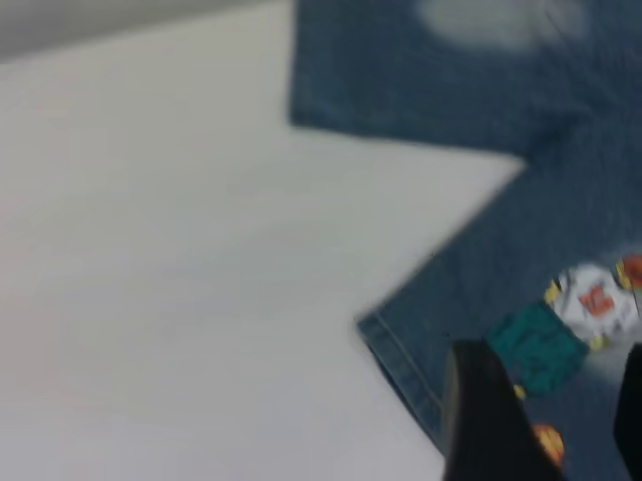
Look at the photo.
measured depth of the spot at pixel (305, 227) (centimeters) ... 50.2
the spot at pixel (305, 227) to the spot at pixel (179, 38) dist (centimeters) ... 24.2
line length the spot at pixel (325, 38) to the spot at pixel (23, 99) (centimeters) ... 28.4
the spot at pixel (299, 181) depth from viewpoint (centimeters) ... 52.1
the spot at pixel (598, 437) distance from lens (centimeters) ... 42.0
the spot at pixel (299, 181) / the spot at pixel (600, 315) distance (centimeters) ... 25.5
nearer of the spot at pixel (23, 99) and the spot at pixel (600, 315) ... spot at pixel (600, 315)
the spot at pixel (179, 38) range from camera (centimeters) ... 59.4
